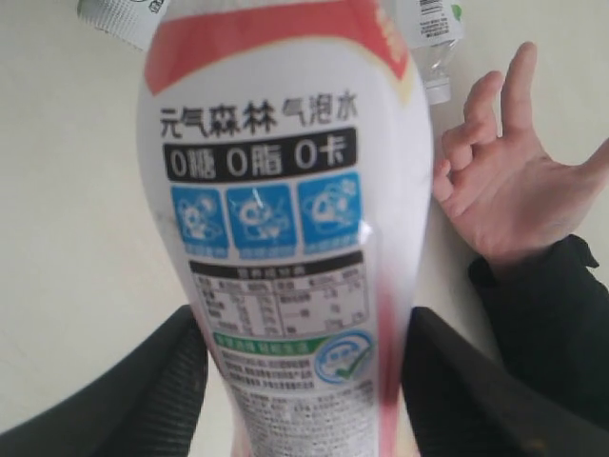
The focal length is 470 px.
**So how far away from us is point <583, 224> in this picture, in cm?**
49.5 centimeters

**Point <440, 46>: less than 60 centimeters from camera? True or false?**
true

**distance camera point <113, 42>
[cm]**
28.1 centimeters

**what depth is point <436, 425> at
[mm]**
93 millimeters

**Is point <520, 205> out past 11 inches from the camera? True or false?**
true

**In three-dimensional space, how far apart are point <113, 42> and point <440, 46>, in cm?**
21.2 centimeters

